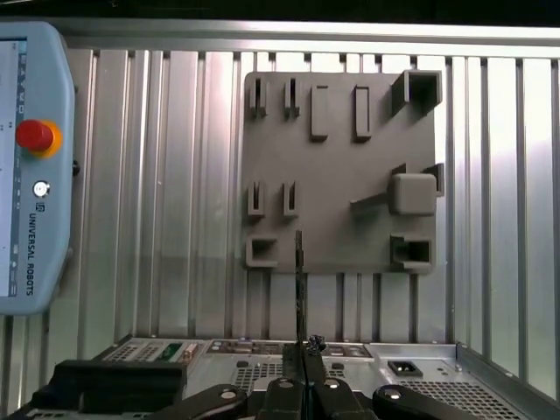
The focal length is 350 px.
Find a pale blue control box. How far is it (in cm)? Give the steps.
Position in the image: (36, 78)
Endpoints: (37, 23), (37, 311)
Apparent size = 311 − 23 = 288 px
Physical size ≈ 28.7 cm
Depth = focal length × physical size ÷ apparent size = 350 × 28.7 ÷ 288 = 34.9 cm
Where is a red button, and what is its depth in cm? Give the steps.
Position in the image: (33, 136)
Endpoints: (35, 120), (35, 150)
Apparent size = 150 − 120 = 30 px
Physical size ≈ 2.8 cm
Depth = focal length × physical size ÷ apparent size = 350 × 2.8 ÷ 30 = 32.7 cm
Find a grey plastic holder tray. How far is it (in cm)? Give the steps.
Position in the image: (341, 168)
Endpoints: (242, 171), (443, 171)
Apparent size = 443 − 242 = 201 px
Physical size ≈ 20.1 cm
Depth = focal length × physical size ÷ apparent size = 350 × 20.1 ÷ 201 = 35.0 cm
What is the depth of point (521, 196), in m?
0.377
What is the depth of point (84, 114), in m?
0.379
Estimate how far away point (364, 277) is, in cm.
37.4
